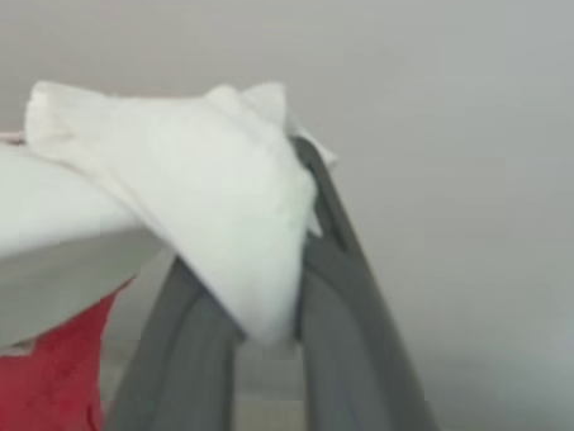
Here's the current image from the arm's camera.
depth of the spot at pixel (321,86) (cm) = 43
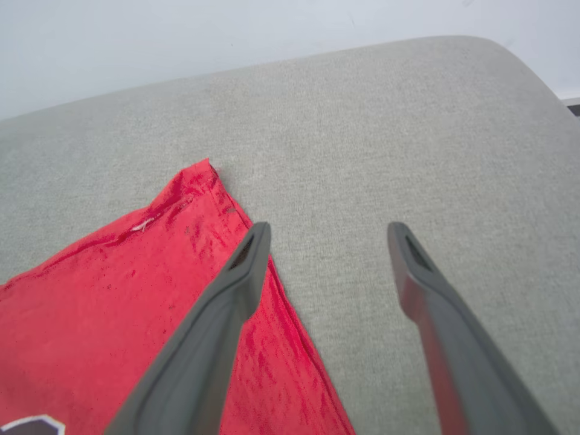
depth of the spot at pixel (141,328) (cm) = 21
